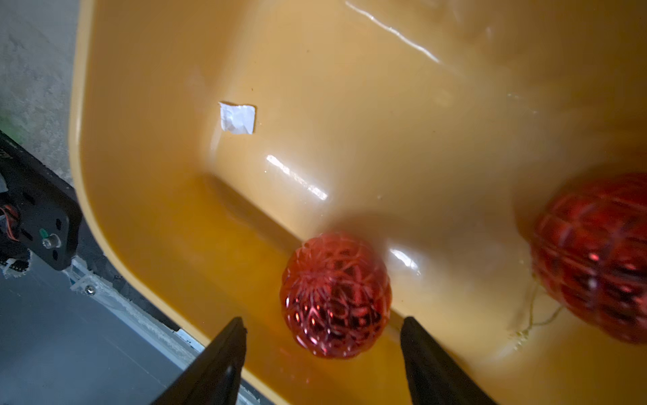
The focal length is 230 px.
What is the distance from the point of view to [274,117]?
0.428 ft

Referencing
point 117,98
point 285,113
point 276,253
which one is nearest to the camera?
point 117,98

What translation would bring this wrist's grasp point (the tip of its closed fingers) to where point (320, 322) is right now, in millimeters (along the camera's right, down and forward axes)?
(-1, -2, 3)

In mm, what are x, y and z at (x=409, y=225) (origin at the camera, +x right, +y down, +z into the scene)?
(49, 12, 127)

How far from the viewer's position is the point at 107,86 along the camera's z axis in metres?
0.089

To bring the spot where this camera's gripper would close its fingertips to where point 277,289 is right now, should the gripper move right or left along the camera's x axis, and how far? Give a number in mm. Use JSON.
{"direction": "left", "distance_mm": 28}

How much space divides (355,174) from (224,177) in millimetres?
85

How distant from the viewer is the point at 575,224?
0.078m

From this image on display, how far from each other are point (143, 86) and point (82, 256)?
20.8cm

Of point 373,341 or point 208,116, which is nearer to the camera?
point 373,341

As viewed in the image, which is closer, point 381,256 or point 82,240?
point 381,256

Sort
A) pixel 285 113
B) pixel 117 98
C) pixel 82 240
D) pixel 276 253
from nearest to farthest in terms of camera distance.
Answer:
pixel 117 98 < pixel 285 113 < pixel 276 253 < pixel 82 240

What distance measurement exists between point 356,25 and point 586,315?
13.9cm

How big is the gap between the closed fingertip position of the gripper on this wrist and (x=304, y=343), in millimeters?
15

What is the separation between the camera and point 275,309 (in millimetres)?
131

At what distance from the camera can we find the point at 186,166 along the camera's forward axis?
136 mm

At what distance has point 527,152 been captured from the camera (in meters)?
0.103

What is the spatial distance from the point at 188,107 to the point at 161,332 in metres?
0.199

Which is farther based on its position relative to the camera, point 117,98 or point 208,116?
point 208,116

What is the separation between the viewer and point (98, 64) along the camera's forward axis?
0.083 meters

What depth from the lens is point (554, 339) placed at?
0.117m

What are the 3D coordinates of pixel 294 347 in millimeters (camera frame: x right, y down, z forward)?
(-15, 72, 121)

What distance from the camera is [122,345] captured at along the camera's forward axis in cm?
23.2

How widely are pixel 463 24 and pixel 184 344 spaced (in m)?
0.290

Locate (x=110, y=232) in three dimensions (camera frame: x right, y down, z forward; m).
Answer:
(-0.101, 0.014, 0.107)

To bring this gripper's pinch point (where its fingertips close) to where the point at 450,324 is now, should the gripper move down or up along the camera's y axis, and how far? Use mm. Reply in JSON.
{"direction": "down", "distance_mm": 18}

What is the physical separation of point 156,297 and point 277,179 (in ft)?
0.272
